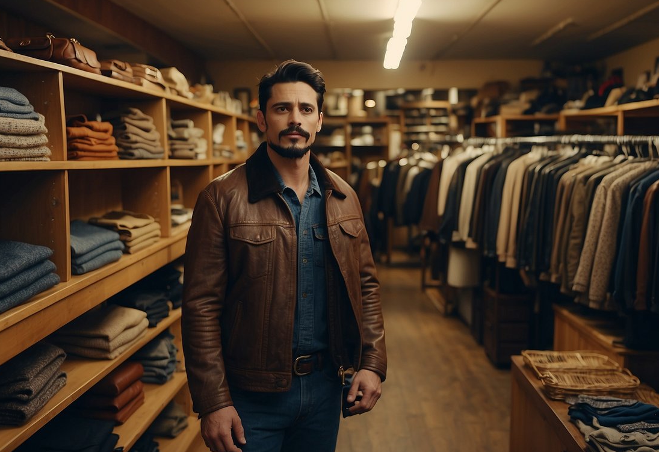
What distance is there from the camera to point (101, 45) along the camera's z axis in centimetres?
487

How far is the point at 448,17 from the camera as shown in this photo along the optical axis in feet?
18.3

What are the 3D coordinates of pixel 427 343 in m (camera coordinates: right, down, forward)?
(0.84, 1.01, 5.34)

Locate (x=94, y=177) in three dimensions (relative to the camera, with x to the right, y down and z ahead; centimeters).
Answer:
(-116, -24, 306)

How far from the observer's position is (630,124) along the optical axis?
556cm

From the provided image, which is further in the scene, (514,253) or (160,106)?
(514,253)

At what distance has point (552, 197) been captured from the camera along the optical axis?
3675mm

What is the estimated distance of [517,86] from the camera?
8.47 meters

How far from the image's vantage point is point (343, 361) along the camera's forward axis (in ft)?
6.05

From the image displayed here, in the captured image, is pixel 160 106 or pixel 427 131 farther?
pixel 427 131

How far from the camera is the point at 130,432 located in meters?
2.48

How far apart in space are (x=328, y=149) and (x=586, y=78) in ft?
12.3

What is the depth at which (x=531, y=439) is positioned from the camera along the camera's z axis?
2751mm

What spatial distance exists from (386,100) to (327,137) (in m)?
1.09

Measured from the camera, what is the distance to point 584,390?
8.11ft

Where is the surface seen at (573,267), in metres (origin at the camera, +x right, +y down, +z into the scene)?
(1.28, 0.22, 3.28)

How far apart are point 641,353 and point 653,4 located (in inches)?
136

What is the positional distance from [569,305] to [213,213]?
2.81 meters

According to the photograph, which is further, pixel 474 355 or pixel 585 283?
pixel 474 355

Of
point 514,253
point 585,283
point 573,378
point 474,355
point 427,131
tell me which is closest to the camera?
point 573,378

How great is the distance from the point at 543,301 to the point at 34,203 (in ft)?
12.1

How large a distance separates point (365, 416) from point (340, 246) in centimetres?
230

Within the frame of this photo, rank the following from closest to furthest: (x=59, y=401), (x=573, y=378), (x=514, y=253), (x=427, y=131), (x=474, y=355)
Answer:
1. (x=59, y=401)
2. (x=573, y=378)
3. (x=514, y=253)
4. (x=474, y=355)
5. (x=427, y=131)
